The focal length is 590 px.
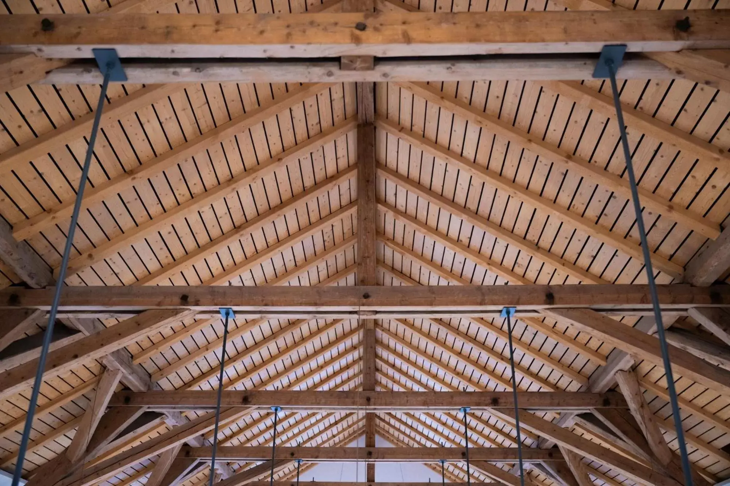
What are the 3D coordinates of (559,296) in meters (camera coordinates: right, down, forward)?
(1.93, 0.53, 5.84)

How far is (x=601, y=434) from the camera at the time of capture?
814 centimetres

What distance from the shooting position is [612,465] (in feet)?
24.3

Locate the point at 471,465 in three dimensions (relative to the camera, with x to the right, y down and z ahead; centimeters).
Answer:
(203, 426, 1129)

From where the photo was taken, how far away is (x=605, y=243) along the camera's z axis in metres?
5.77

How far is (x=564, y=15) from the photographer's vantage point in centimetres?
328

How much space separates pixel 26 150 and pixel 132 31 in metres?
1.93

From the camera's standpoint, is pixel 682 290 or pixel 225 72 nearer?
pixel 225 72

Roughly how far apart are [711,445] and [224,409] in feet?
22.3

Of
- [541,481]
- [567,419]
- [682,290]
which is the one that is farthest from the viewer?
[541,481]

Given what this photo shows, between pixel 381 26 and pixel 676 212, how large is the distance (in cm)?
324

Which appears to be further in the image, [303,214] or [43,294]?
[303,214]

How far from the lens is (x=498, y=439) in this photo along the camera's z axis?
11539 mm

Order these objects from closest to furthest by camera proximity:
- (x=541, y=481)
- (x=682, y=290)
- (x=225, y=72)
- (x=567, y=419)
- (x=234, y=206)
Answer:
1. (x=225, y=72)
2. (x=682, y=290)
3. (x=234, y=206)
4. (x=567, y=419)
5. (x=541, y=481)

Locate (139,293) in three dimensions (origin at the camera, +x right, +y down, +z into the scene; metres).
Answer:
(-2.26, 0.51, 5.91)

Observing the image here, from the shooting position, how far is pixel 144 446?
8.41 metres

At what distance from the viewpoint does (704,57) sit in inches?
124

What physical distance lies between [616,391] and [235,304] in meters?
5.36

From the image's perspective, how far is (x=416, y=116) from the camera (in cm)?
605

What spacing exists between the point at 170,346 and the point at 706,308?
6.36 metres

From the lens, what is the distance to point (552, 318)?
638cm

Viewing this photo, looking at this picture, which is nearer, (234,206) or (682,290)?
(682,290)

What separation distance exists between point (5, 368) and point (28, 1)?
11.7 feet
